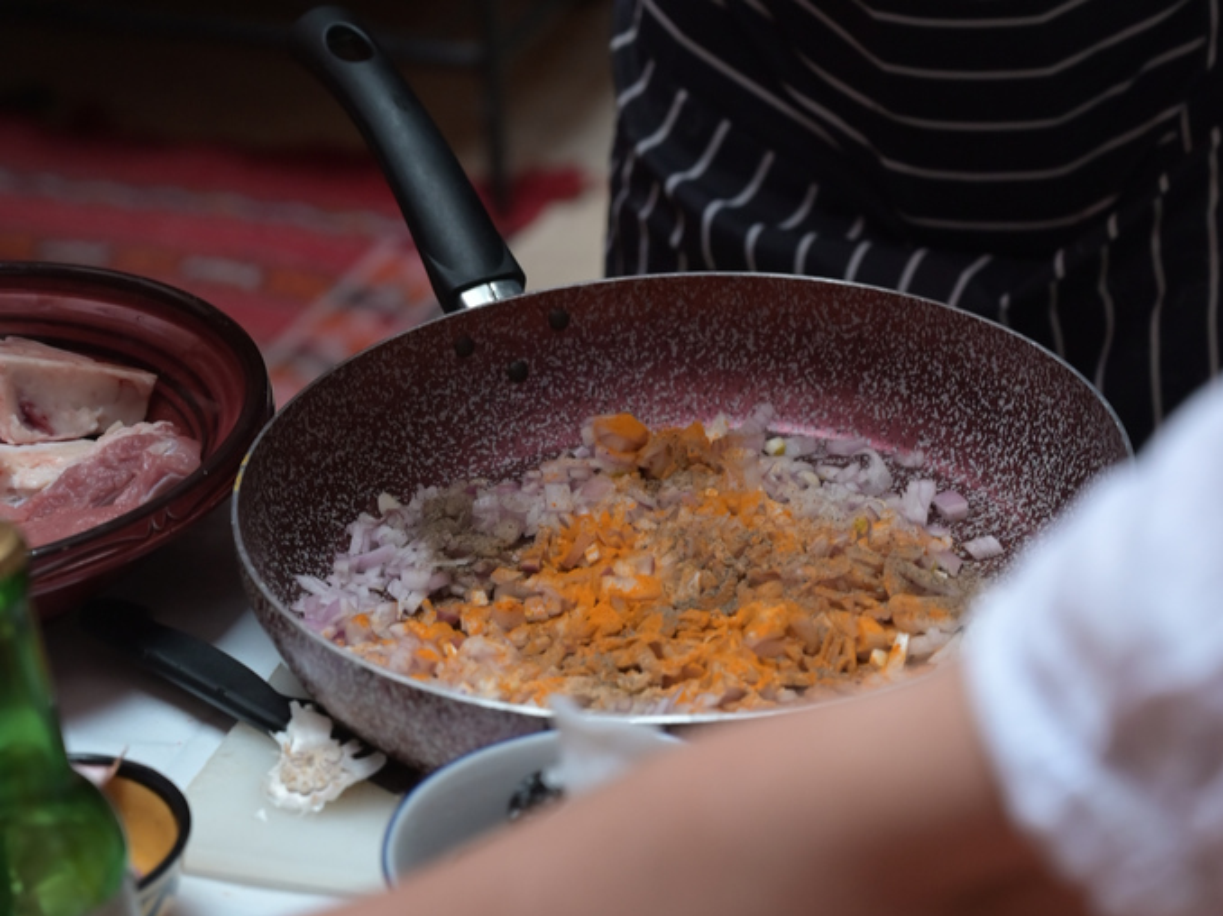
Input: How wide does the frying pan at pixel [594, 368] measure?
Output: Approximately 0.271 m.
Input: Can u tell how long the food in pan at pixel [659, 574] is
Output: It's about 0.223 m long.
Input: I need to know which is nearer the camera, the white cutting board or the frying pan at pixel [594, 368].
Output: The white cutting board is nearer the lens.
